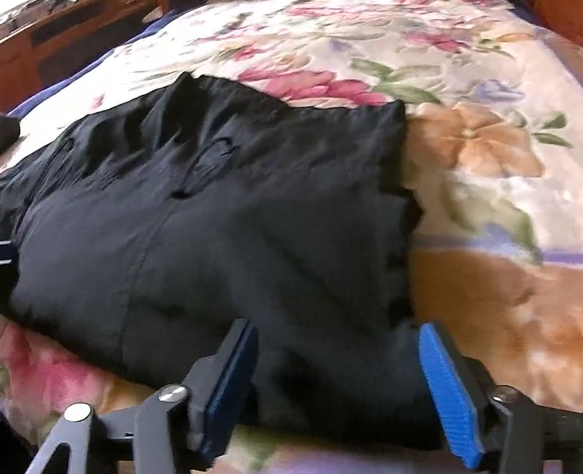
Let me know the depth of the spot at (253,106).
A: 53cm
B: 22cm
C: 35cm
C: 35cm
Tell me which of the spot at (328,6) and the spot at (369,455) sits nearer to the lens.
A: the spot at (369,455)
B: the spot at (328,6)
A: the spot at (369,455)
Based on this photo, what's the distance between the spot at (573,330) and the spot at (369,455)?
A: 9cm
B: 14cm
B: 14cm
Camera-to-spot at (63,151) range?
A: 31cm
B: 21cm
A: 31cm
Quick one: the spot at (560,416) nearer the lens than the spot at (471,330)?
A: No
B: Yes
B: Yes
